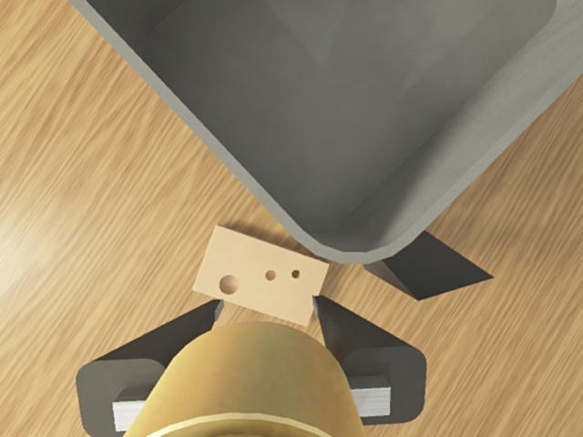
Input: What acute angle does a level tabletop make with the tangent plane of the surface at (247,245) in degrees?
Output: 0 deg
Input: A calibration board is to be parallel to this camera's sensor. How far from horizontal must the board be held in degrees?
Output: 5 deg
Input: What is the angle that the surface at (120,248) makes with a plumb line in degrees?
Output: 90 deg
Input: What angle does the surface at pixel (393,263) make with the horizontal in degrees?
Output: 65 deg
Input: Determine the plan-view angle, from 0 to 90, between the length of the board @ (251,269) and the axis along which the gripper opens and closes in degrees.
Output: 21 deg
